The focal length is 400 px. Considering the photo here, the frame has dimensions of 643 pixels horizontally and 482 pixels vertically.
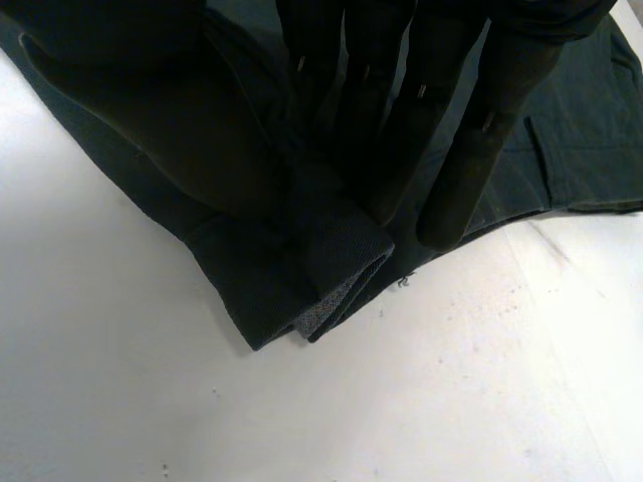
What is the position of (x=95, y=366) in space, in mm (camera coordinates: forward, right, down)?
(110, -62, 36)

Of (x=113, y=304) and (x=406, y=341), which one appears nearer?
(x=113, y=304)

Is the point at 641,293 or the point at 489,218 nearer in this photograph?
the point at 489,218

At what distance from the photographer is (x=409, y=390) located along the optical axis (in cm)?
15.2

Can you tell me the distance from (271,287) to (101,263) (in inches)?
2.06

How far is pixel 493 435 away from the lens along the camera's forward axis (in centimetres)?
16.5

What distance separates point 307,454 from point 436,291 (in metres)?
0.086

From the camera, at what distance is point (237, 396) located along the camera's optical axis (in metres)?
0.123

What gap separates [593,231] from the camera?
10.52 inches

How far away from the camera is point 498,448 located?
6.47 inches

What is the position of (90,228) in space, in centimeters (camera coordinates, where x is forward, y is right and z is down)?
(11.9, -6.9, -0.3)

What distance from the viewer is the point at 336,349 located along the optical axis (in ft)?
0.467

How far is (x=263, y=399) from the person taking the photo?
126 mm

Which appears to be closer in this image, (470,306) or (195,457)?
(195,457)

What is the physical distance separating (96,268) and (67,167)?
34 millimetres

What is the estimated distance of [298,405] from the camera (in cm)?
13.0

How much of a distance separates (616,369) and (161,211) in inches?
10.05
